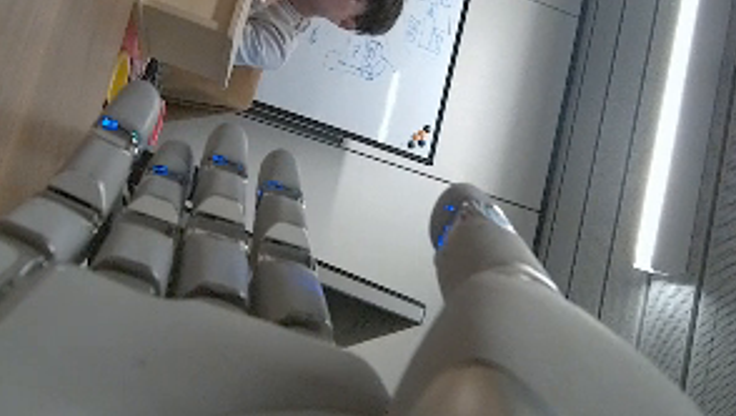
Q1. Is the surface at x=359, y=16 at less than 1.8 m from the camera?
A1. Yes

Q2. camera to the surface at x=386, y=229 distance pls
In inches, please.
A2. About 95.2 in.

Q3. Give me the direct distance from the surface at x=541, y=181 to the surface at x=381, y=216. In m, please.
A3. The distance is about 0.765 m.

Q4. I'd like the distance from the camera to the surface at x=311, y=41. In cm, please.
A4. Approximately 201.1 cm.

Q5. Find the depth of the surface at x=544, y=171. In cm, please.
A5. I'd say 258.9 cm.

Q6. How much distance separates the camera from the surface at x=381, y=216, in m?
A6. 2.410 m or so.

